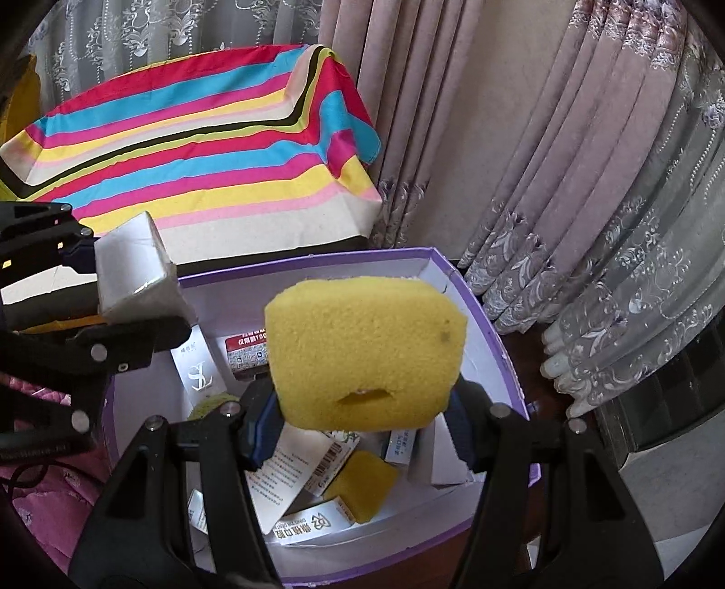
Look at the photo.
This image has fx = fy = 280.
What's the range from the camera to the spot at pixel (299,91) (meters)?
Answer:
0.448
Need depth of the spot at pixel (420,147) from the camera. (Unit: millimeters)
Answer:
601
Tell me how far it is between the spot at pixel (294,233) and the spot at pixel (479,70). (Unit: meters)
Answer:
0.597
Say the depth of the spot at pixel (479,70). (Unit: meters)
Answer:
0.475
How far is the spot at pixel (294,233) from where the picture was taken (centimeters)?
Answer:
28.2
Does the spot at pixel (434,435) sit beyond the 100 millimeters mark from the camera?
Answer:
yes
